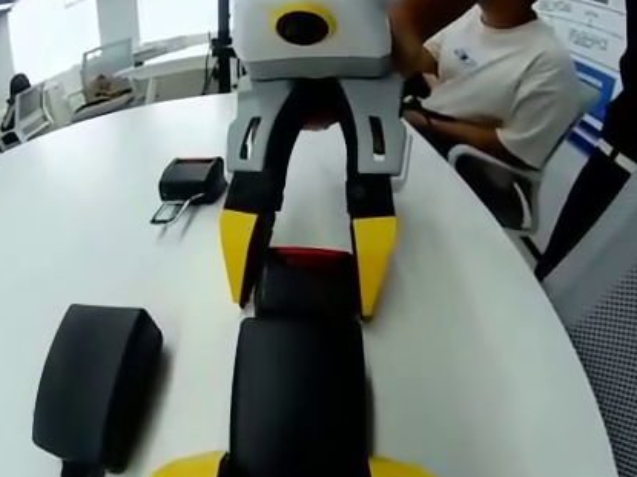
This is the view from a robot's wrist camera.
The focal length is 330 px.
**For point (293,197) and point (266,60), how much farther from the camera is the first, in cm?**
11.6 centimeters

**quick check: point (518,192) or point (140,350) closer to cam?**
point (140,350)

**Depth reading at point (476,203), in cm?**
30.0 centimeters

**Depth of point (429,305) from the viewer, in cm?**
18.4 centimeters

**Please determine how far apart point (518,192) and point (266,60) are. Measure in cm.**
107.7 centimeters

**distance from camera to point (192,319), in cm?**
16.2 centimeters

